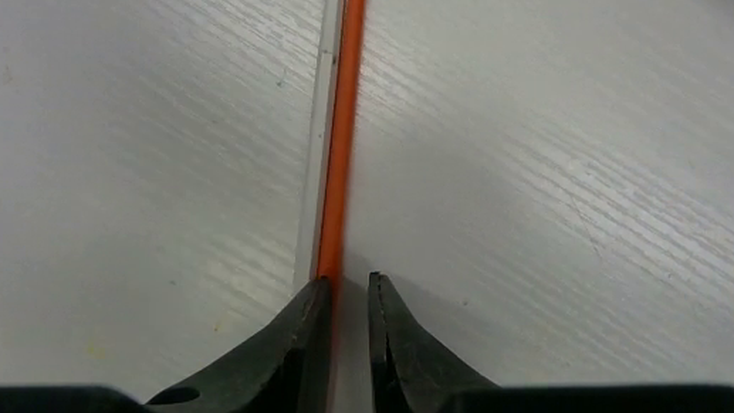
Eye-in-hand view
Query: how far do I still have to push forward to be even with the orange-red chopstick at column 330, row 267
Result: 8 millimetres
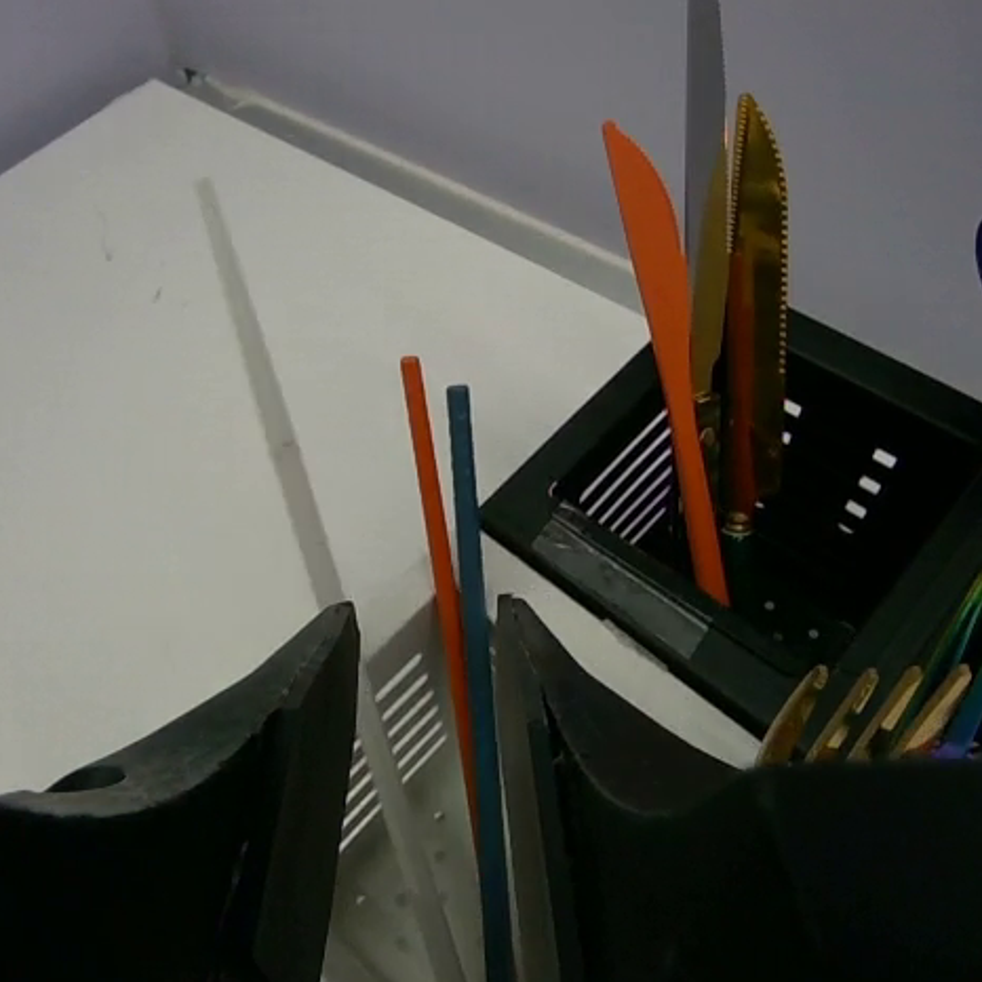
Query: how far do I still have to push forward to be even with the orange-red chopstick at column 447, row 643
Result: 20 millimetres
